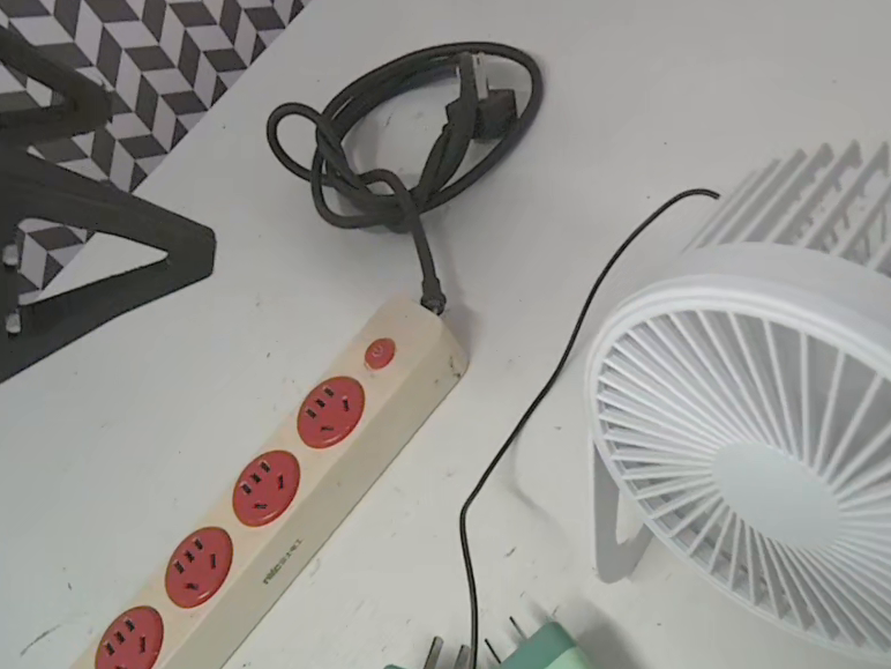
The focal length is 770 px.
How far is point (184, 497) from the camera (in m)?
0.413
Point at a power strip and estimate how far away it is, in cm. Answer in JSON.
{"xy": [253, 530], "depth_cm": 35.5}
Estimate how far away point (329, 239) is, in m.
0.471
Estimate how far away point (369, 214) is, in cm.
44.7
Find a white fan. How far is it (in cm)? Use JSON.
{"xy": [818, 466], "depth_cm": 18.5}
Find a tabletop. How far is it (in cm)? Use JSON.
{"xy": [684, 38], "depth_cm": 43.8}
